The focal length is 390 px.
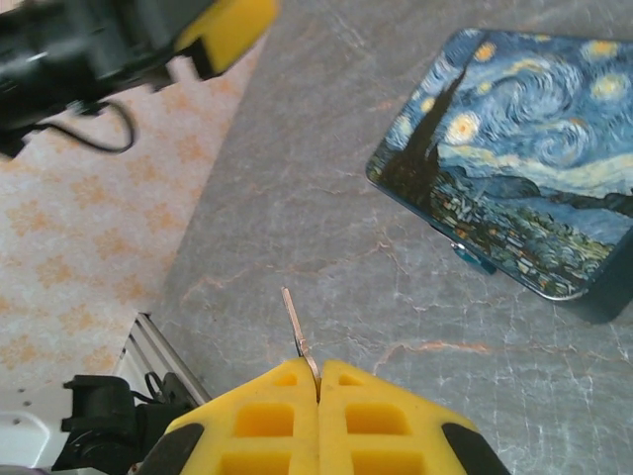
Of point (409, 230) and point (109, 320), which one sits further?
point (109, 320)

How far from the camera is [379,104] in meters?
0.43

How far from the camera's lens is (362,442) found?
0.06 metres

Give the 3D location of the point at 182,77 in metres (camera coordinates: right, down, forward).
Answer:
(-0.251, -0.285, 0.699)

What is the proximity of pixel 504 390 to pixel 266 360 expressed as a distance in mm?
252

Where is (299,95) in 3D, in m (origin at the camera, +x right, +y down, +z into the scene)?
(-0.031, -0.202, 0.563)

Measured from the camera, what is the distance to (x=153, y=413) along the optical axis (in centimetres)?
43.5

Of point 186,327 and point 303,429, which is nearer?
point 303,429

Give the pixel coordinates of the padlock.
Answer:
(473, 259)

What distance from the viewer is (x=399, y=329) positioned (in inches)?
12.49

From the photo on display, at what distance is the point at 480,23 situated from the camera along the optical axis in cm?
36.2

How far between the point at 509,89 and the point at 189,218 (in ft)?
2.12

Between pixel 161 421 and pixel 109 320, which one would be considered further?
pixel 109 320

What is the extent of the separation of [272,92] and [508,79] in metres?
0.46

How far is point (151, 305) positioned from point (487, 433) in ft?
2.13

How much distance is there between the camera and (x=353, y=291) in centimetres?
36.6

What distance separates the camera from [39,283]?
0.62 metres

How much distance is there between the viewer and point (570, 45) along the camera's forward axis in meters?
0.21
